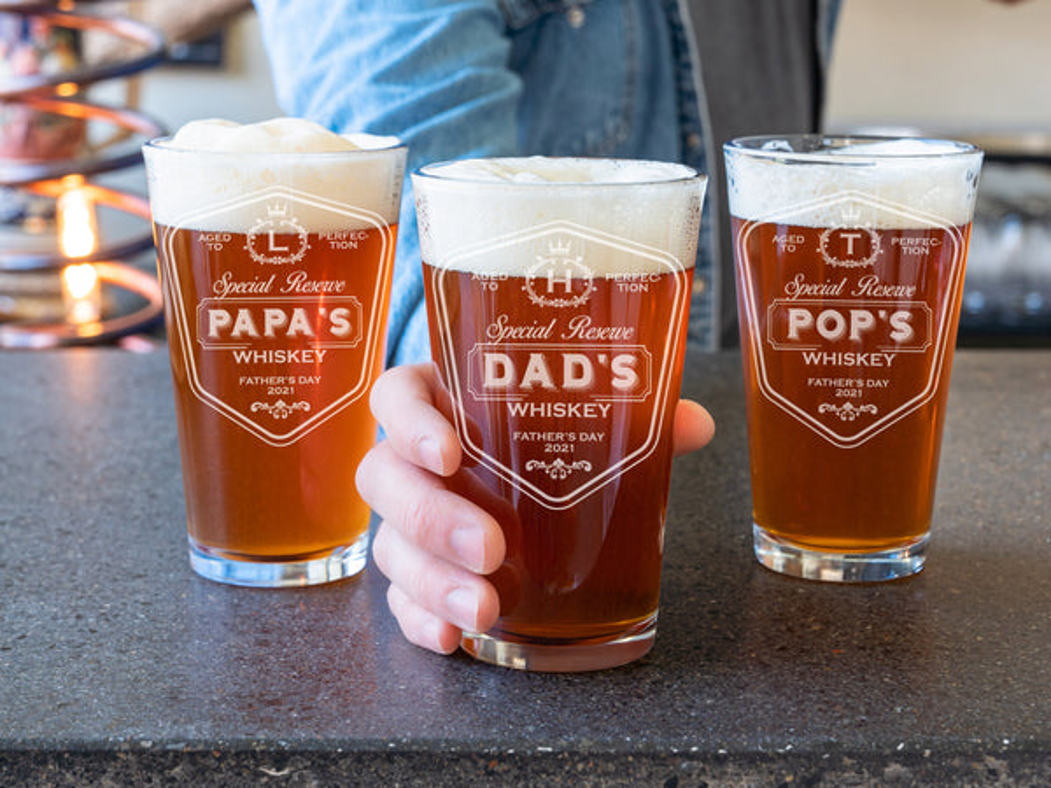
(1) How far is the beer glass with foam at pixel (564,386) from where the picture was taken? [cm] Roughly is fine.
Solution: 55cm
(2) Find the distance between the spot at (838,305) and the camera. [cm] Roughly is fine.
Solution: 62cm
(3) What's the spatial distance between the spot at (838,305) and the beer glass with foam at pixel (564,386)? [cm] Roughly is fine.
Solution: 12cm
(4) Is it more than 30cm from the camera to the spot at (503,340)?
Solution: yep
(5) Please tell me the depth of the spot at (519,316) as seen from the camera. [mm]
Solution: 551mm
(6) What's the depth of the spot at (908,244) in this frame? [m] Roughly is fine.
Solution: 0.62m
